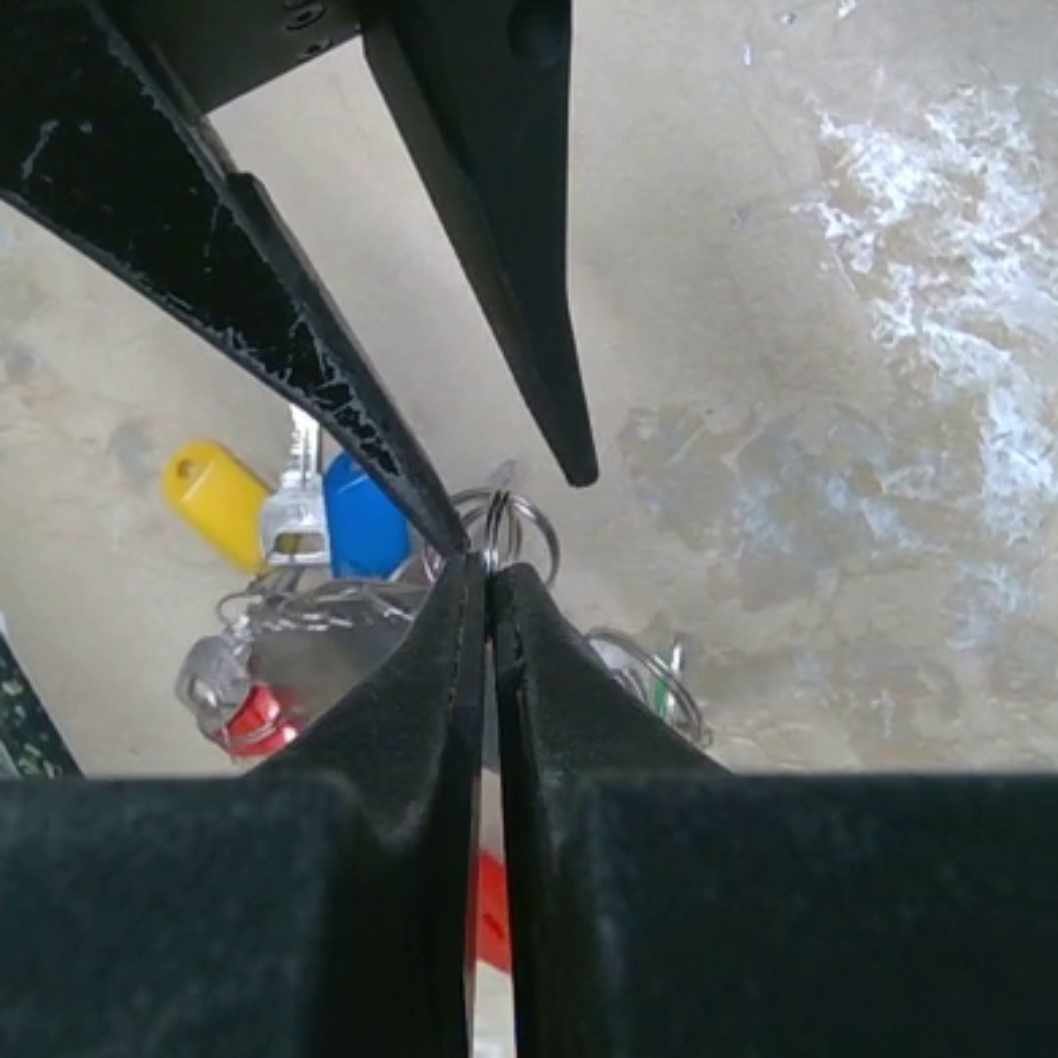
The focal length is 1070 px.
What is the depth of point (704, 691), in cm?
24.8
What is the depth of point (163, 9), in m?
0.12
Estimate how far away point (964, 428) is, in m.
0.24
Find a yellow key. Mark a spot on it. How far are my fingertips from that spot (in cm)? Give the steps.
Where the fingertips would meet: pixel (491, 590), depth ≈ 15.0 cm
Yellow key: pixel (215, 491), depth ≈ 30.1 cm
Ahead = object depth - fingertip depth = 30.1 - 15.0 = 15.1 cm
Right of the fingertips ≈ -7.9 cm
Down from the fingertips ≈ -1.2 cm
Distance = √(ahead² + right² + down²) = √(15.1² + (-7.9)² + (-1.2)²) = 17.1 cm
